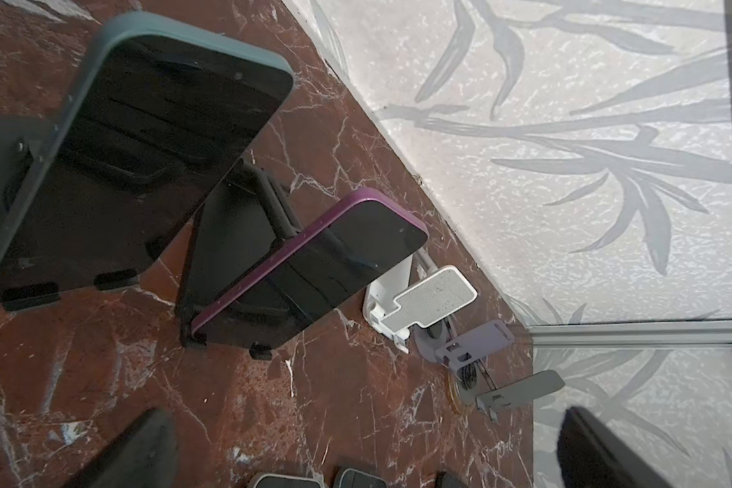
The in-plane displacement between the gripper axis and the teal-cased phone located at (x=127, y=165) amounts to 84 millimeters to the left and 25 millimeters up.
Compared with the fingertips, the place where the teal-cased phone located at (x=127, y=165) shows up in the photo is higher.
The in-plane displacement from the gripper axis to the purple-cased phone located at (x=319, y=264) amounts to 25 millimeters to the left and 59 millimeters down.
